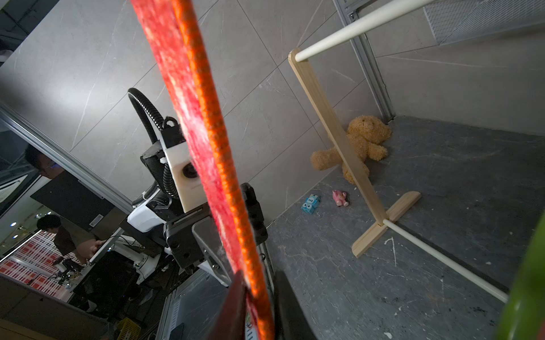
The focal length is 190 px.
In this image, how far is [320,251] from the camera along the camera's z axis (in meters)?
0.58

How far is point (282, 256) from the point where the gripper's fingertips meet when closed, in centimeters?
61.0

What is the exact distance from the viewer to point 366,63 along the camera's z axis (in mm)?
720

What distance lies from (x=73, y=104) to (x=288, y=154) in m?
0.75

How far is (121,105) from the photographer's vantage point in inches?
25.23

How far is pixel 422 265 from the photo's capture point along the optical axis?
1.322 feet

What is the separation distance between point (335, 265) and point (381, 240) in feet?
0.44

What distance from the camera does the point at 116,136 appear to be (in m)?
0.67

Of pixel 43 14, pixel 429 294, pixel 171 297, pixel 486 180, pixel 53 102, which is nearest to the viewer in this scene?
pixel 429 294

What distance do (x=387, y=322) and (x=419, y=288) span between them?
0.09 m

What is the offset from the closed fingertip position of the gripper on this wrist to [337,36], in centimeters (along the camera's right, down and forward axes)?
(9.0, -20.1, 13.4)

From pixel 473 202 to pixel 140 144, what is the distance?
0.95 m

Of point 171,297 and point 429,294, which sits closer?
point 429,294

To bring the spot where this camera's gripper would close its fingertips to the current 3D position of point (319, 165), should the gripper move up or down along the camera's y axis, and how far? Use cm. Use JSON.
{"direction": "up", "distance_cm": 6.8}

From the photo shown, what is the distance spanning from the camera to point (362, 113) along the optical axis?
0.80 m

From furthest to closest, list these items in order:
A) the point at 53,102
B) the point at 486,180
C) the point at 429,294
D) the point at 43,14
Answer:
the point at 53,102
the point at 43,14
the point at 486,180
the point at 429,294

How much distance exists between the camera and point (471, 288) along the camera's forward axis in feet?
1.11

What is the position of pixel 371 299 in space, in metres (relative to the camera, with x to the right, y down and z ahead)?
(0.242, 0.265, 0.420)

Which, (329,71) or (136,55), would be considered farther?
(329,71)

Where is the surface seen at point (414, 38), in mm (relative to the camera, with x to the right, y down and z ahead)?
(434, -350, 543)

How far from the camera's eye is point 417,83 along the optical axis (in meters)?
0.62

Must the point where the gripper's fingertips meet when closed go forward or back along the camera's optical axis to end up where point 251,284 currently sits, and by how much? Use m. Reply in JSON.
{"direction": "back", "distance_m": 0.024}

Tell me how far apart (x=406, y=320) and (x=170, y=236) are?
1.504 feet

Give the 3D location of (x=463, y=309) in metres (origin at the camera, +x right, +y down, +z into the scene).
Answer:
(0.348, 0.224, 0.328)

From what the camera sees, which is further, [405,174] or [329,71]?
[329,71]

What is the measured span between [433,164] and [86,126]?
1083mm

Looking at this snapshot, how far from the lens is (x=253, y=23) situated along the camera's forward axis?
2.076 ft
